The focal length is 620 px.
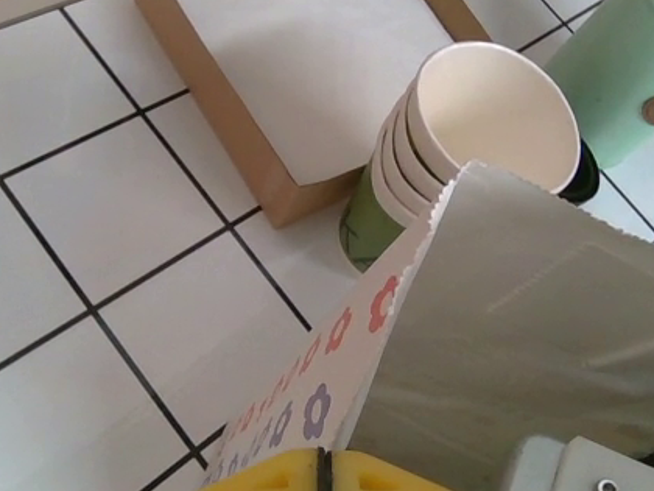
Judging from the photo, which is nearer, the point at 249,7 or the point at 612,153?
the point at 249,7

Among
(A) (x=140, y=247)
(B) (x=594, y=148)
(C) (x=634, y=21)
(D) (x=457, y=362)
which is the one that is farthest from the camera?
(B) (x=594, y=148)

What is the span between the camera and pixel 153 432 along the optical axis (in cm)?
33.5

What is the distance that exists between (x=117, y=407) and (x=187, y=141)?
180 millimetres

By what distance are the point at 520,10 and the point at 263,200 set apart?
0.340 meters

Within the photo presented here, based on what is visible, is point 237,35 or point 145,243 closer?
point 145,243

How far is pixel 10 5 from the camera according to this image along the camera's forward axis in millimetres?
417

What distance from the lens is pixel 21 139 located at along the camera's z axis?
1.245ft

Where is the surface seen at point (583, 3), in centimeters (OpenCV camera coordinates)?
(25.2, -23.8, 61.2)

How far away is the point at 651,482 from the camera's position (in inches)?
5.39

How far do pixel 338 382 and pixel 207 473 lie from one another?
0.235 m

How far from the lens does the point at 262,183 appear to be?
39.4cm

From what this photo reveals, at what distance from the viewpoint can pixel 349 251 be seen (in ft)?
1.314

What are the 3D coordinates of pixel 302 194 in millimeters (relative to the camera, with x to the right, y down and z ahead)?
(-15, -31, 370)

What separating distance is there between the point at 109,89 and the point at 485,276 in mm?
326

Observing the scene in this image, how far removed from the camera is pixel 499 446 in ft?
0.802

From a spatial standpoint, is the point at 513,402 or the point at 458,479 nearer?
the point at 513,402

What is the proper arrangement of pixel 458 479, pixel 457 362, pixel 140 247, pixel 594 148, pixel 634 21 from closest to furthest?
pixel 457 362 < pixel 458 479 < pixel 140 247 < pixel 634 21 < pixel 594 148

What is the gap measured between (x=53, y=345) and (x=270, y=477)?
29.5cm

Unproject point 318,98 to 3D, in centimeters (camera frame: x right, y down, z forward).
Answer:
(-0.6, -10.1, 42.6)

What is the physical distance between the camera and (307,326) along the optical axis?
38.8cm

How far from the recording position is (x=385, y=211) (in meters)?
0.329

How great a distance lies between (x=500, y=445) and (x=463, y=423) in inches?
0.79
